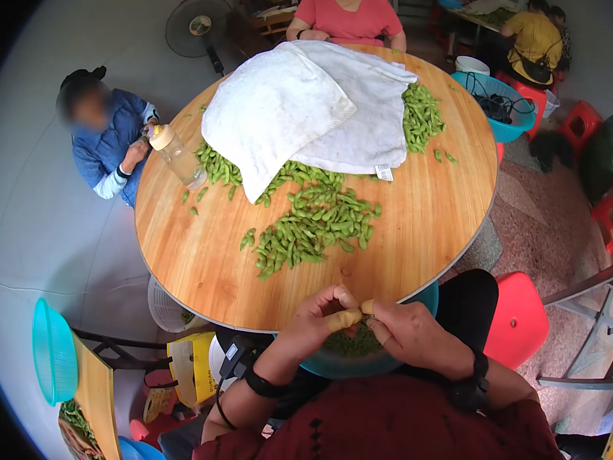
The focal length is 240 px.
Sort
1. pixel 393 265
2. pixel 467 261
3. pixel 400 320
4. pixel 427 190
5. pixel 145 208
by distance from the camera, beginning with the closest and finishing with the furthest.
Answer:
pixel 400 320, pixel 393 265, pixel 427 190, pixel 145 208, pixel 467 261

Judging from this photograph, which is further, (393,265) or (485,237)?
(485,237)

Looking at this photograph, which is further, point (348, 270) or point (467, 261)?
point (467, 261)

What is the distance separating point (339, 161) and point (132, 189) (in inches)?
37.25

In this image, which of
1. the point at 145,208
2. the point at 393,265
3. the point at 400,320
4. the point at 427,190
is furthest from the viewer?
the point at 145,208

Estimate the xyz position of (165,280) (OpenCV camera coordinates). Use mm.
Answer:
(-332, 116, 481)

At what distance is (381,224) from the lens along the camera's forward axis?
0.43m

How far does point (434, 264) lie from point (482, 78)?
0.96 meters

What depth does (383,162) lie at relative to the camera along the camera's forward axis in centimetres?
44.1

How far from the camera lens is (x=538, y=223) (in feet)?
3.18

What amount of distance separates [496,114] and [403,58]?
0.46m

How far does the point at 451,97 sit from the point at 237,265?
2.459 ft

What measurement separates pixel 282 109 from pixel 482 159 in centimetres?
46.8

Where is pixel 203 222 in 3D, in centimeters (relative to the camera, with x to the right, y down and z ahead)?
(-24.2, -1.8, 52.7)

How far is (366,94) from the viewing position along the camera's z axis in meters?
0.43

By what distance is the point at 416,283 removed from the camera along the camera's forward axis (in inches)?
14.43

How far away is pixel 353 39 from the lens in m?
0.85

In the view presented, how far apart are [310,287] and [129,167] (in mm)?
845

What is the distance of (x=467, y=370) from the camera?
0.693ft

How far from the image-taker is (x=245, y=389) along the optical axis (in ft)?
0.91

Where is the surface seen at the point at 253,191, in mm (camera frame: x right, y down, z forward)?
(-114, -81, 496)

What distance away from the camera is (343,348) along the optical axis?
1.904ft
